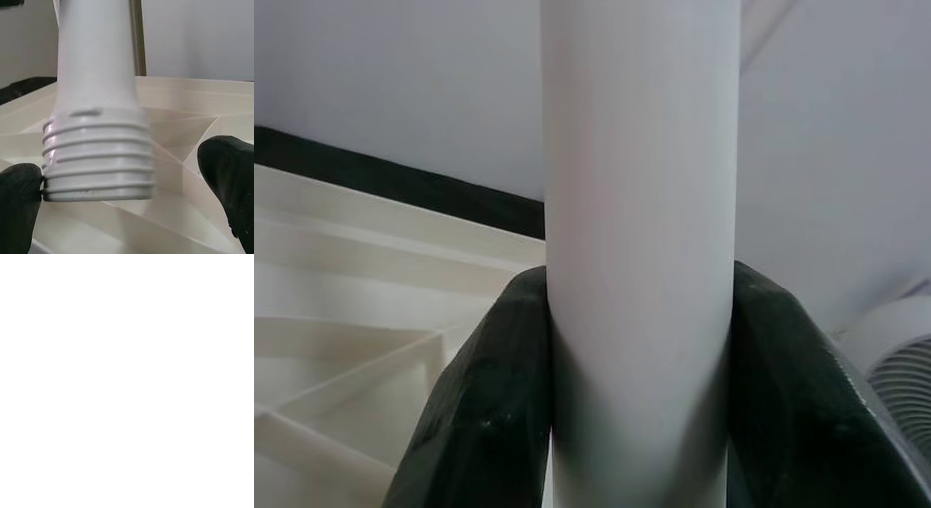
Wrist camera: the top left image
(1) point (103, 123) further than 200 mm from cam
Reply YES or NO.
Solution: NO
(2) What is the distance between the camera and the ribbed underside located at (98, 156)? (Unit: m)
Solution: approximately 0.084 m
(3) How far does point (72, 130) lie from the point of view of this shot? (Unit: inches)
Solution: approximately 3.5 in
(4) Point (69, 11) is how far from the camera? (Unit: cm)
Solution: approximately 11.2 cm
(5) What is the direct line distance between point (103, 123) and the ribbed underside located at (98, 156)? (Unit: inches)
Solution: approximately 0.4 in
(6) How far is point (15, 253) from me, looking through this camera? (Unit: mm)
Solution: approximately 67 mm
